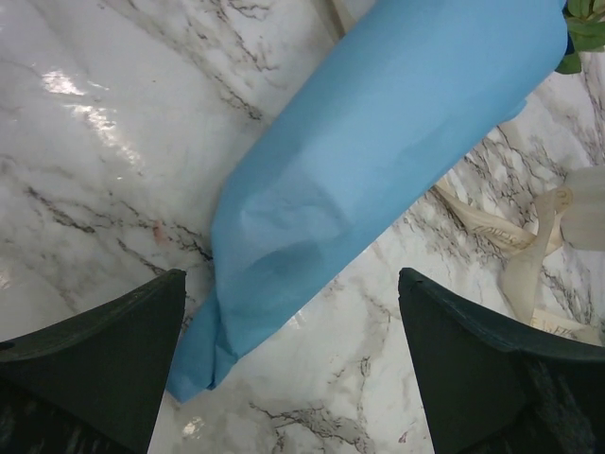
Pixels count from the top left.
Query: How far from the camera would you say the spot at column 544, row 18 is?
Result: Roughly 7.8 inches.
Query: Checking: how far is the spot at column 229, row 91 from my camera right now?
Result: That's 7.7 inches.
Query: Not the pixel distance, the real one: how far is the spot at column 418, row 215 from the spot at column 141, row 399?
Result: Around 8.3 inches.
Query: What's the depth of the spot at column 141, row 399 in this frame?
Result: It's roughly 4.3 inches from the lens.
